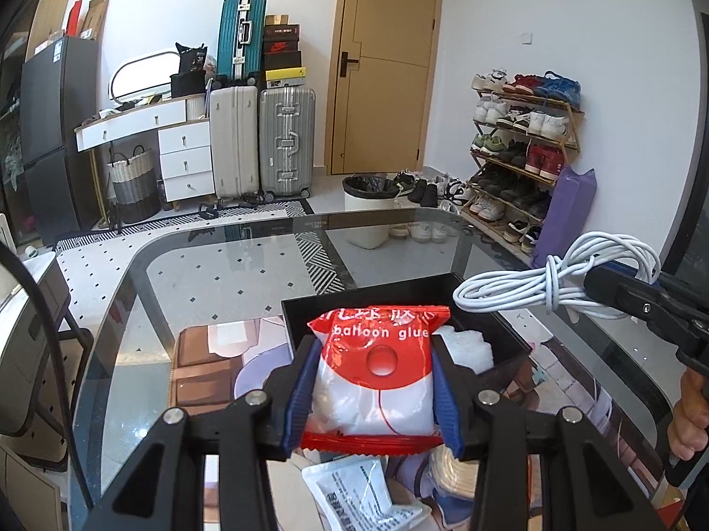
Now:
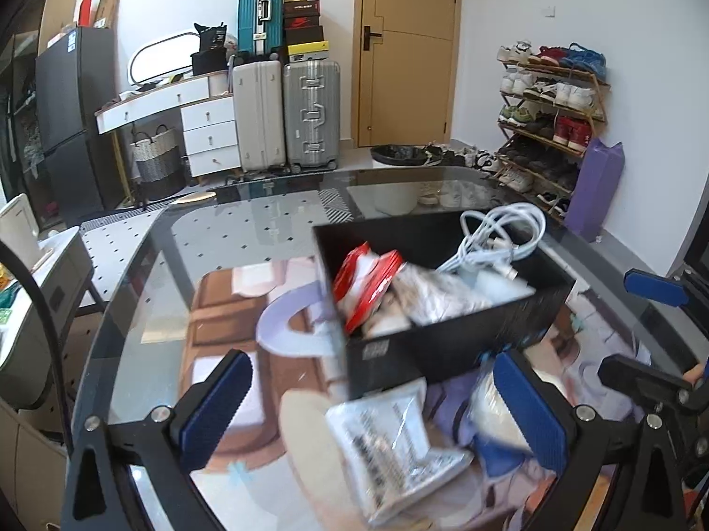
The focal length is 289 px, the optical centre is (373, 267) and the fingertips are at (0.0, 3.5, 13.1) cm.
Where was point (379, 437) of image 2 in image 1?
[349, 494]
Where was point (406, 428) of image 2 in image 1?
[371, 486]
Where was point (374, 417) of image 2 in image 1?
[343, 476]
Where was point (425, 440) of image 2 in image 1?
[389, 497]
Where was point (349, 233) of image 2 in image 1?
[318, 304]
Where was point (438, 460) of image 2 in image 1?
[401, 513]
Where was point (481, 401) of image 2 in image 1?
[439, 461]
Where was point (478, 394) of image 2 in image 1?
[436, 455]
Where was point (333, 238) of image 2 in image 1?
[299, 307]
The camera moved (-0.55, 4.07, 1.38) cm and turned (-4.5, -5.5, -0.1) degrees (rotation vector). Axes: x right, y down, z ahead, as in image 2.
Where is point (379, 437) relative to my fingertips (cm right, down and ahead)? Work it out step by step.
Same point in image 1: (349, 494)
Lens distortion: too large to triangulate
Depth ≈ 15.3 cm
Right of the camera ≈ 0.3 cm
Down from the camera ≈ 10.3 cm
From the fingertips = (right, down, depth) - fingertips = (0.3, 10.3, 15.3) - (0.0, 3.5, 13.1) = (0.3, 6.8, 2.2) cm
Is that point where the fingertips would close? no
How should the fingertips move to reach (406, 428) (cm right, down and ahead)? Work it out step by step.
Same point in image 1: (371, 486)
Lens distortion: too large to triangulate
Depth ≈ 15.0 cm
Right of the camera ≈ 1.9 cm
Down from the camera ≈ 9.4 cm
From the fingertips = (right, down, depth) - fingertips = (1.9, 9.4, 15.0) - (0.0, 3.5, 13.1) = (1.9, 5.9, 1.9) cm
Is that point where the fingertips would close? no
